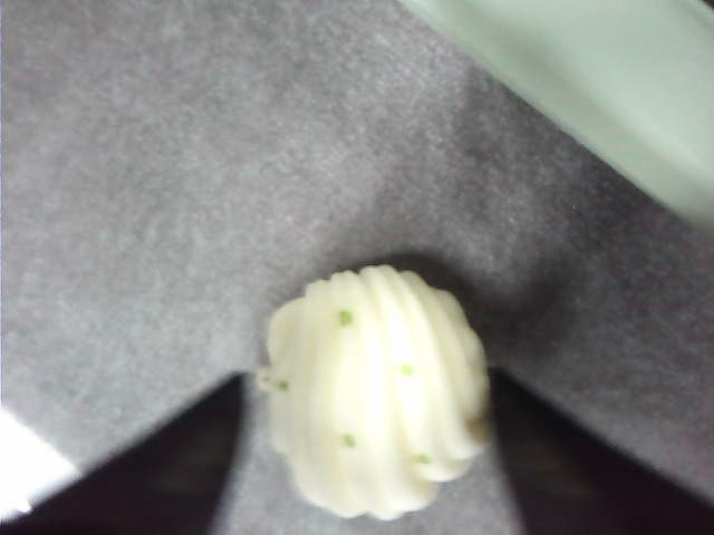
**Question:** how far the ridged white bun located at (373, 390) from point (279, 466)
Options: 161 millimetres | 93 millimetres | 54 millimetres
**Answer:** 54 millimetres

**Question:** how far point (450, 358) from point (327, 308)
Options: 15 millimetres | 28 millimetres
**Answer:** 28 millimetres

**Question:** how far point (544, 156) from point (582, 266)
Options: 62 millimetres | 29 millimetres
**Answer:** 29 millimetres

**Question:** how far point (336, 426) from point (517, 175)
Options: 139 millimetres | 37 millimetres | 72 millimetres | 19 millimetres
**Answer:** 72 millimetres

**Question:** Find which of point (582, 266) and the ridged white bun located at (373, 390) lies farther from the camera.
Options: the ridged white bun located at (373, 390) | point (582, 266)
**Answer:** point (582, 266)

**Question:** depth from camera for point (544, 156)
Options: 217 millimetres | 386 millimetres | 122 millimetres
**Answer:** 122 millimetres

